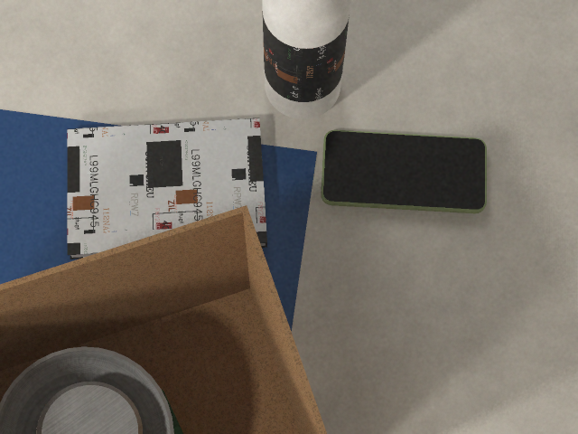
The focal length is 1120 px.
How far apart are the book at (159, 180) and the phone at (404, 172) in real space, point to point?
0.235 metres
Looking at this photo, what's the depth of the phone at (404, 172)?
1.080 metres
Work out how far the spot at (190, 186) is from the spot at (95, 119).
0.124 metres
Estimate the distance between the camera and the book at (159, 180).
1.068 metres
